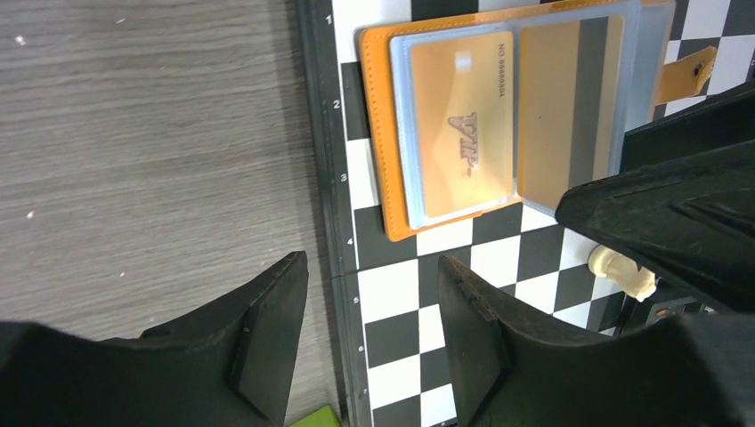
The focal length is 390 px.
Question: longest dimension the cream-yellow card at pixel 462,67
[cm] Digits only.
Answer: 8.5

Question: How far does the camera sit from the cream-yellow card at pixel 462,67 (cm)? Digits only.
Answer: 18.1

